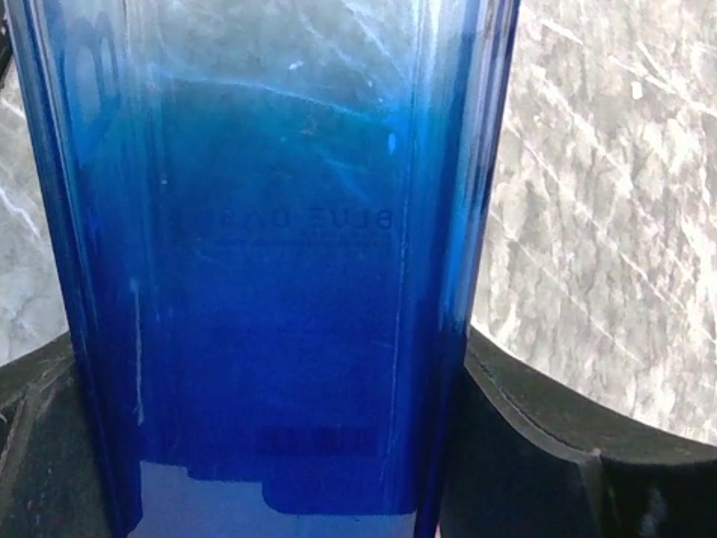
From where the picture was taken, pixel (36, 487) is about 8.6 cm away.
Between pixel (576, 300) and pixel (461, 273), the more distant from the lens is pixel (576, 300).
In the real scene, pixel (576, 300) and pixel (145, 398) are separated by 24.8 cm, point to point.
Measured from the camera, pixel (496, 235) is 28.8 cm away.
The camera sees pixel (567, 394) at a depth of 9.4 cm.
From where the picture was taken, pixel (145, 398) is about 9.5 cm away.
